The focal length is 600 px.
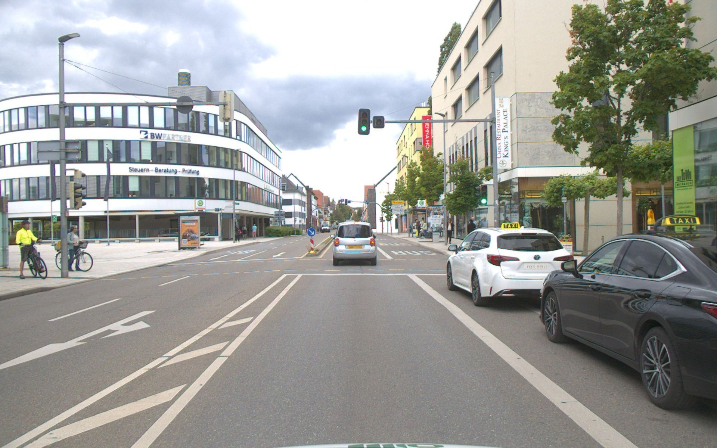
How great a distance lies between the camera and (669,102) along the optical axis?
568 inches

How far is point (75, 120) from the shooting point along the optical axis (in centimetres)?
6475

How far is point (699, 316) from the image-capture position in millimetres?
4711

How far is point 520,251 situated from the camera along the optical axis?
1066cm

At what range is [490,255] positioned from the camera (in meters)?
11.0

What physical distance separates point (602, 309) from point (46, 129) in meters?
69.2

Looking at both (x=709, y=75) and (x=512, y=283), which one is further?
(x=709, y=75)

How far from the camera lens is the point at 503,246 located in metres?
10.8

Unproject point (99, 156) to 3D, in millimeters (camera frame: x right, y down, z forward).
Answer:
(-28594, -6558, 65100)

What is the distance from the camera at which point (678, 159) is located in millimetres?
15957

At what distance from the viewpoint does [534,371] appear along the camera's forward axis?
6.17 m

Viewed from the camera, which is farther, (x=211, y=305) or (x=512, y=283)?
(x=211, y=305)

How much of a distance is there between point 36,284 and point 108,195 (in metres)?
40.7

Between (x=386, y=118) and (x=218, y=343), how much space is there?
1867 cm

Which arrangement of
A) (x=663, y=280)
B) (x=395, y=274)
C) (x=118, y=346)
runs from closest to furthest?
(x=663, y=280) < (x=118, y=346) < (x=395, y=274)

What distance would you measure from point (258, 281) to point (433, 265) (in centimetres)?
817

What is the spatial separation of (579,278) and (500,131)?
26003 mm

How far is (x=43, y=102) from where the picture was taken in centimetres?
6502

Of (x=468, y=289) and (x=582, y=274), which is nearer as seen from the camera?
(x=582, y=274)

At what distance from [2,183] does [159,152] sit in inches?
688

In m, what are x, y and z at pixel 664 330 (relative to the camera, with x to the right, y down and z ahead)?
(2.59, 0.91, 5.19)

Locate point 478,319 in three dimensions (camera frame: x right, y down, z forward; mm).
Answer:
(1855, 1533, 9802)

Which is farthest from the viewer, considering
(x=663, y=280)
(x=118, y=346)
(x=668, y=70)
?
(x=668, y=70)
